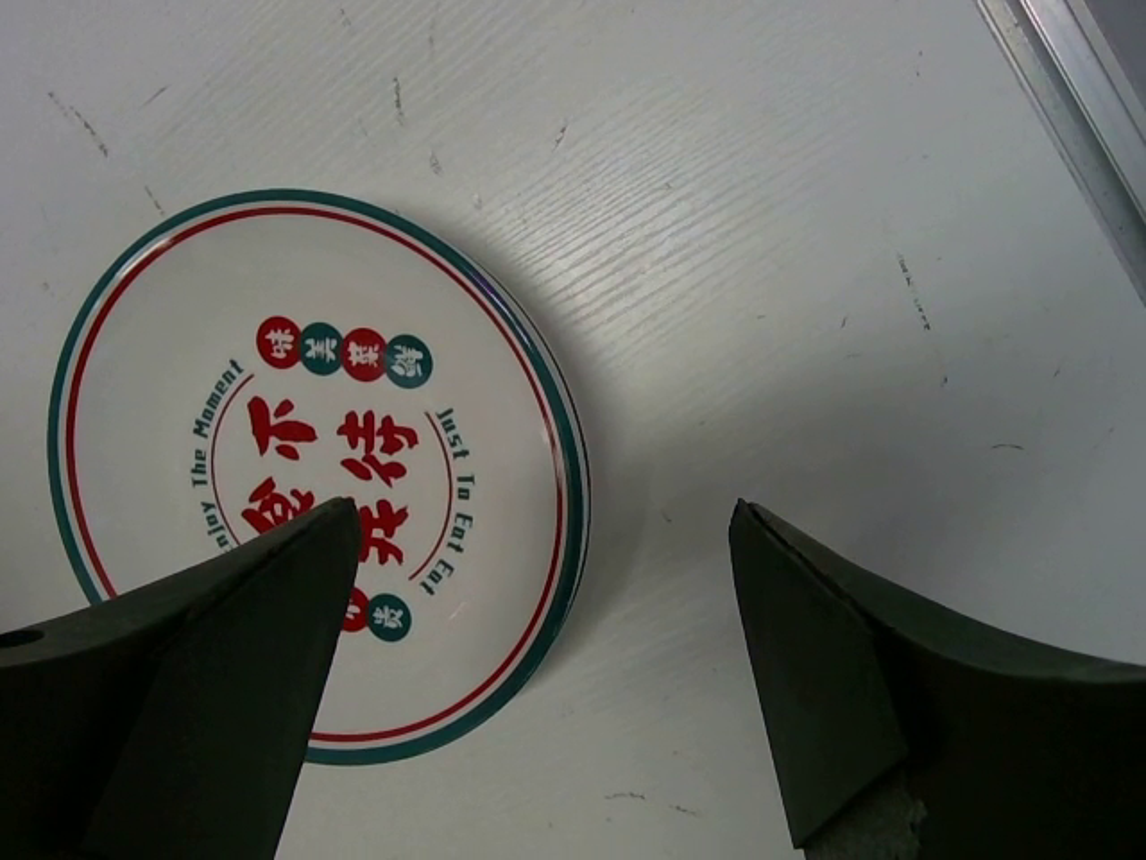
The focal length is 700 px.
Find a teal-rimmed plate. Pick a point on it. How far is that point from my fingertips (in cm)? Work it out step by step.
Where the fingertips would meet: pixel (543, 518), depth ≈ 14.9 cm
Teal-rimmed plate: pixel (314, 473), depth ≈ 25.5 cm
Forward = object depth - fingertip depth = 25.5 - 14.9 = 10.6 cm
Right of the fingertips ≈ -8.8 cm
Down from the fingertips ≈ -0.4 cm
Total distance = sqrt(forward^2 + right^2 + down^2) = sqrt(10.6^2 + (-8.8)^2 + (-0.4)^2) = 13.8 cm
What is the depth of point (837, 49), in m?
0.215
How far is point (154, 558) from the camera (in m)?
0.270
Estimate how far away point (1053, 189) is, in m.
0.209
